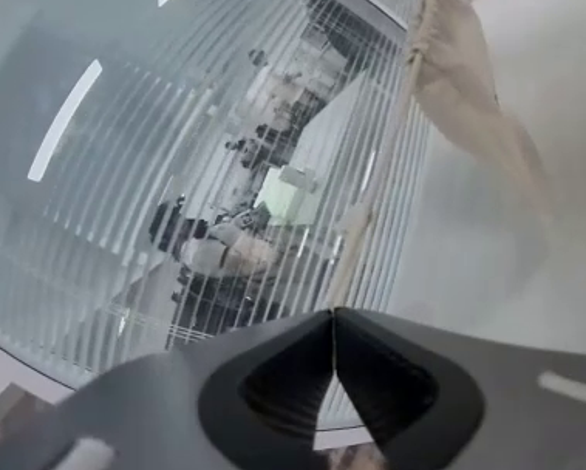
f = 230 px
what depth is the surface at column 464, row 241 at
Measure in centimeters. About 33.3 cm.
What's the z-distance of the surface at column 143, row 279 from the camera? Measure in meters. About 0.338 m.
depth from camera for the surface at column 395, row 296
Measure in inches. About 17.3 in.
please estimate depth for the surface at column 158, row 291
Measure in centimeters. About 34.6 cm.
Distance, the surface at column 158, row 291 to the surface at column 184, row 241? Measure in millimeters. About 88 mm.
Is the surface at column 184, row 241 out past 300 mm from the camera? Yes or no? Yes.
